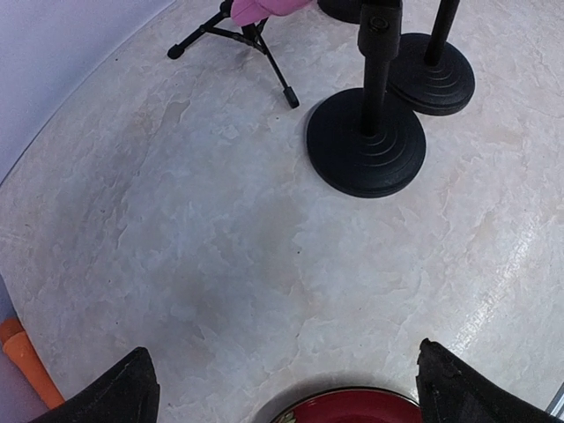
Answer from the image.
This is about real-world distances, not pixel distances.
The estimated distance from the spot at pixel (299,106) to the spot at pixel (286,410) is two hundred seventy-eight millimetres.
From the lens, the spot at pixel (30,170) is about three hundred forty-one millimetres away.
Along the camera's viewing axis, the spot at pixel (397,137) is two hundred sixty-two millimetres out.
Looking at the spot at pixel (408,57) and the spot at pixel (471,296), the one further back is the spot at pixel (408,57).
